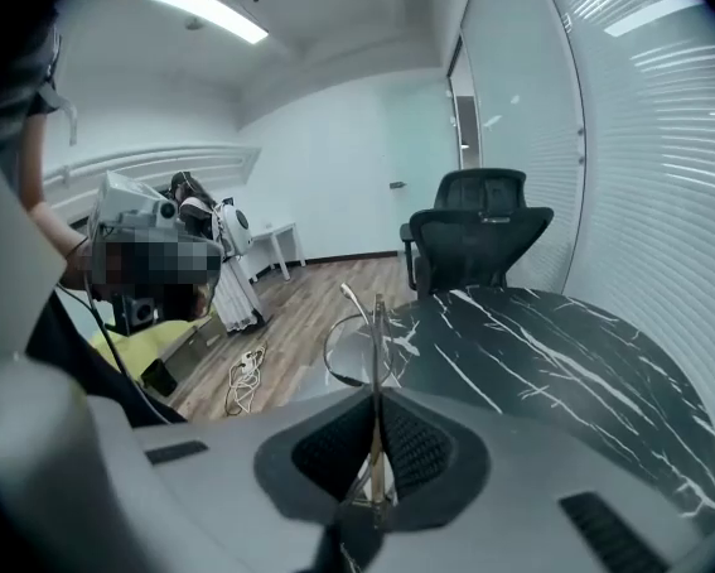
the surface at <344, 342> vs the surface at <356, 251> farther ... The surface at <356, 251>
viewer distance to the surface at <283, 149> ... 245 centimetres
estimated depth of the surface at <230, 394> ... 111 centimetres
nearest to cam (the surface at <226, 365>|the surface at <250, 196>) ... The surface at <226, 365>
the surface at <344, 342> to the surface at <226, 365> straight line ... 156 centimetres
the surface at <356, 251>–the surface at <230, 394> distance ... 237 centimetres
